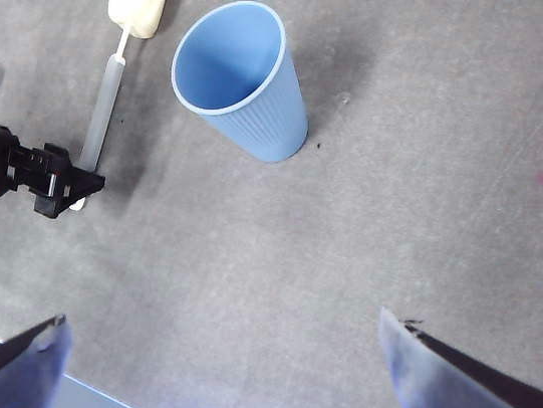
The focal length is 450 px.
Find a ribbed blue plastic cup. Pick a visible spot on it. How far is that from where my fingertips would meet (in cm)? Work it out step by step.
Where the fingertips would meet: at (229, 327), depth: about 13.4 cm
Ribbed blue plastic cup: at (234, 75), depth: about 36.2 cm
Ahead = object depth - fingertip depth = 36.2 - 13.4 = 22.8 cm
Right of the fingertips: about 0.4 cm
Down from the fingertips: about -15.7 cm
Straight-line distance = sqrt(ahead^2 + right^2 + down^2) = sqrt(22.8^2 + 0.4^2 + (-15.7)^2) = 27.7 cm
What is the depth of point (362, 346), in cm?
32.1
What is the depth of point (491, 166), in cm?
31.6
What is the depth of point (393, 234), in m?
0.331
